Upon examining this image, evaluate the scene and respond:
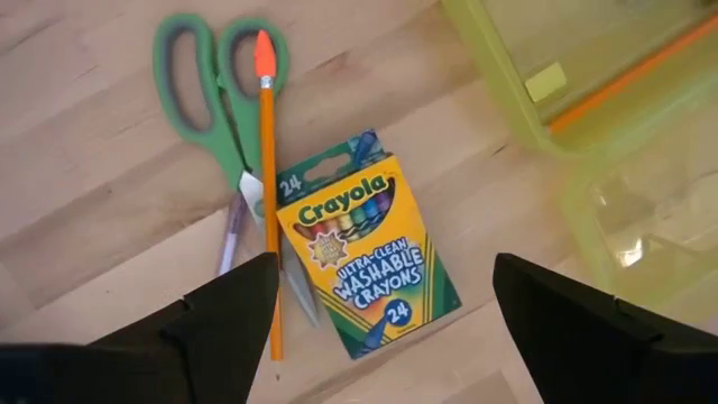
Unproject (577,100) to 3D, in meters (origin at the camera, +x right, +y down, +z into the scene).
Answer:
(0.145, -0.068, 0.235)

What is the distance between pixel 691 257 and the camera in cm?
26.6

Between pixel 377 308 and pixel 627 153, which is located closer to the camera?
pixel 377 308

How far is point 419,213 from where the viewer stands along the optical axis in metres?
0.207

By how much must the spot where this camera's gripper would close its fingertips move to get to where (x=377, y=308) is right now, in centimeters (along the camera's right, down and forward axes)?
(0.2, 4.2, 10.1)

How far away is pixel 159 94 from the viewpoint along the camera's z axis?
0.215 metres

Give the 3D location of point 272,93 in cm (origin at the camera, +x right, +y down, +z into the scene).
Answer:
(-5.0, -6.6, 21.4)

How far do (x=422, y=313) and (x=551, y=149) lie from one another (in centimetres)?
12.1

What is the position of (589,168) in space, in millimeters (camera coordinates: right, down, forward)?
(160, -24, 244)

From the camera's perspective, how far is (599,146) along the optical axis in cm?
24.2

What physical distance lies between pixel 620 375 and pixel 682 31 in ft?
0.925

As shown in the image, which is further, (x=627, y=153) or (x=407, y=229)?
(x=627, y=153)

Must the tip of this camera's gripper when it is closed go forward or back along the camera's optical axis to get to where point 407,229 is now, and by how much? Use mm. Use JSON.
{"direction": "forward", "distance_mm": 98}

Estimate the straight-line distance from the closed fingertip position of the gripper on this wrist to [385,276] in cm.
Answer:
10.3

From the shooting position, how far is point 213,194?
0.232 m

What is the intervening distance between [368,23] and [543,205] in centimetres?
16.4

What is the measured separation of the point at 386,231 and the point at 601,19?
8.13 inches

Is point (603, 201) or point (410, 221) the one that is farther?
point (603, 201)

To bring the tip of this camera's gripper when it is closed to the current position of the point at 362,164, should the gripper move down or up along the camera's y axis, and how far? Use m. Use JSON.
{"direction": "up", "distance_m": 0.042}

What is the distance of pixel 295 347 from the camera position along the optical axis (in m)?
0.250

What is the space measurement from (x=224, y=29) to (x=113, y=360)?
220 mm

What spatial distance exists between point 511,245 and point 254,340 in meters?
0.201

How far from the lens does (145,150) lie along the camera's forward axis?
225 millimetres

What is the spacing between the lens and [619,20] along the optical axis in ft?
0.788

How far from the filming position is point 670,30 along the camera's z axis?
23.6 centimetres
